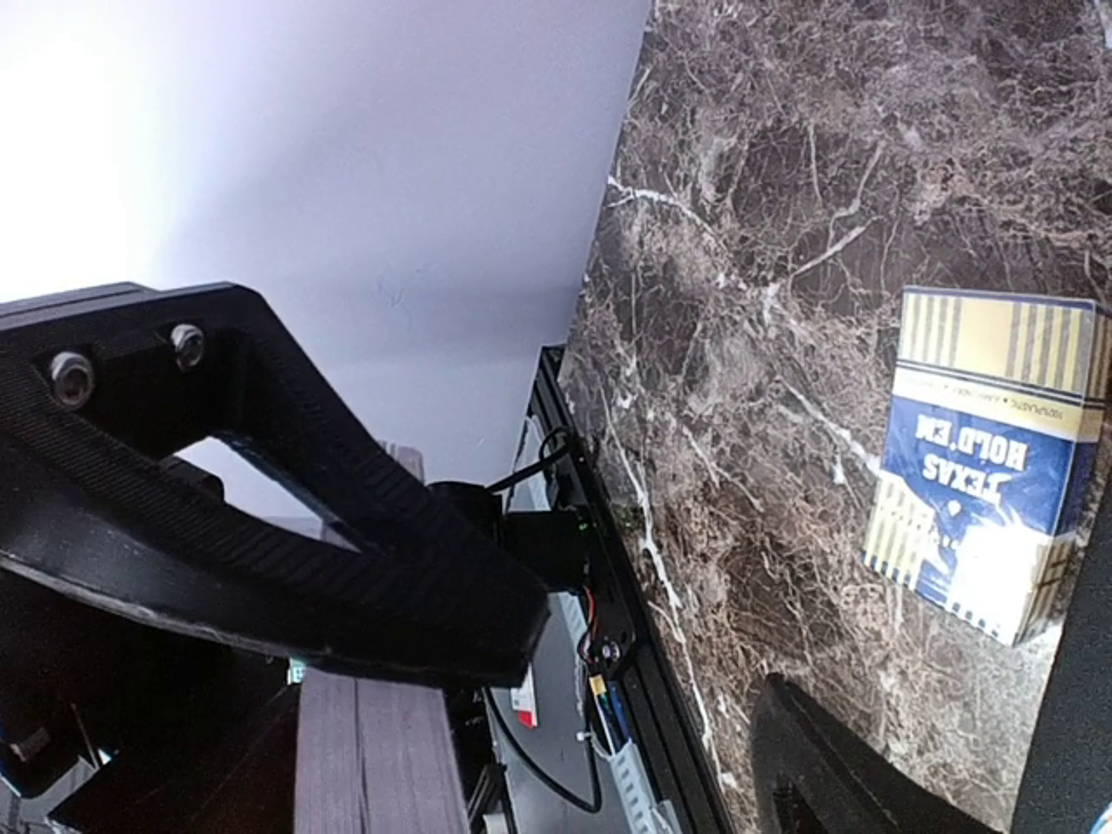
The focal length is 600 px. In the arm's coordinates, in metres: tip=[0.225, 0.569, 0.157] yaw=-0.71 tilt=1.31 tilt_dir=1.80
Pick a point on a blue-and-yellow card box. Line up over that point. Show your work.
Blue-and-yellow card box: at (1001, 374)
Spot straight below the gripper: (962, 623)
Gap right in the image ≈ 0.018 m
Gap up in the image ≈ 0.067 m
Image right, in the arm's axes = (cos(yaw), sin(yaw)) = (cos(-0.71), sin(-0.71)) = (0.758, -0.652)
Image up, in the arm's axes = (-sin(yaw), cos(yaw)) = (0.652, 0.758)
Move = gap right * image right + gap up * image up = 0.018 * (0.758, -0.652) + 0.067 * (0.652, 0.758) = (0.057, 0.039) m
New position = tip + move = (0.225, 0.569) + (0.057, 0.039) = (0.282, 0.608) m
Distance to move = sqrt(0.057^2 + 0.039^2) = 0.069 m
Already lined up (within 0.02 m)? 0.069 >= 0.02, so no
